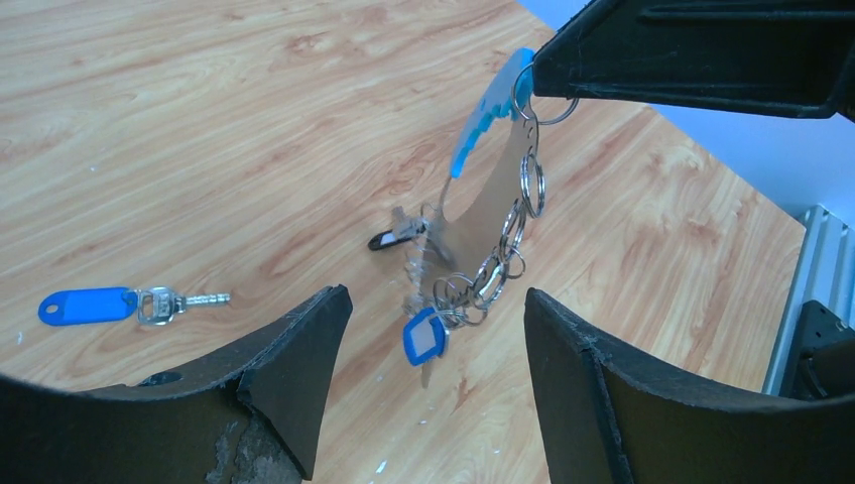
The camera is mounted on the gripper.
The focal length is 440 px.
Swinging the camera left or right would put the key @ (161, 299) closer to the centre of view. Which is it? left
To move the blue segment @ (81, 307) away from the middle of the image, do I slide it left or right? left
